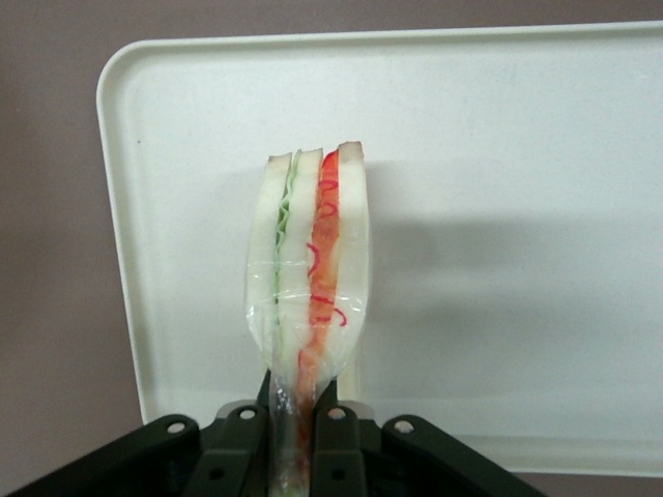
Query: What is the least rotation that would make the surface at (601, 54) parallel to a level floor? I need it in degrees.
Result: 0°
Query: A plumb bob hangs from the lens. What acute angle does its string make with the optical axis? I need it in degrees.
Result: 14°
